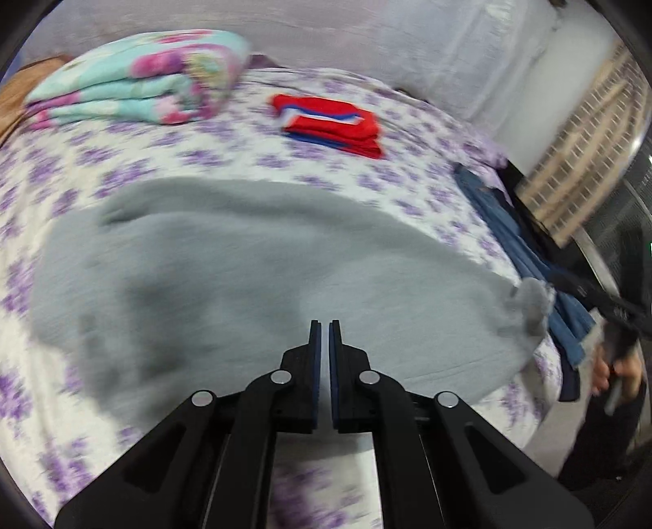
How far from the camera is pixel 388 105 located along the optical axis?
61.0cm

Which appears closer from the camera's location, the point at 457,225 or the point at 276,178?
the point at 276,178

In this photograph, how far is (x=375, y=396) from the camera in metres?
0.068

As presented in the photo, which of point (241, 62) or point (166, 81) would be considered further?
point (241, 62)

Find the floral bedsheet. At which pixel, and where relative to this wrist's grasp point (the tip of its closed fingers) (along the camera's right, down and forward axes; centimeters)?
(244, 163), offset (-10.4, -17.1, 16.5)

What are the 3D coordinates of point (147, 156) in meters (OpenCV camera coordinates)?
(-0.213, -0.134, 0.225)

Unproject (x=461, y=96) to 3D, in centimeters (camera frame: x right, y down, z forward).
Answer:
(50.0, -62.4, 64.9)

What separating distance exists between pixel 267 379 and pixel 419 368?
16.1 centimetres

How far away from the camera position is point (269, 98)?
483 millimetres

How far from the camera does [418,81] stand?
601mm

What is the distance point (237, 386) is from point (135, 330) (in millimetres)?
66

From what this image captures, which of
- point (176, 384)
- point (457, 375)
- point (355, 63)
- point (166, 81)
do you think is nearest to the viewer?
point (176, 384)

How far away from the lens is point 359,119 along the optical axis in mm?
466

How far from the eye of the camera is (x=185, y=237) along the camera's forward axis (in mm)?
136

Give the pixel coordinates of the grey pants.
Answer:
(252,277)

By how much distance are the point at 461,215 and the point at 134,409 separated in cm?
61.3

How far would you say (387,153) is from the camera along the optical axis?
1.729 feet

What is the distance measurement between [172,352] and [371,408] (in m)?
0.112

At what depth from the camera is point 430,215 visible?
41.6 centimetres
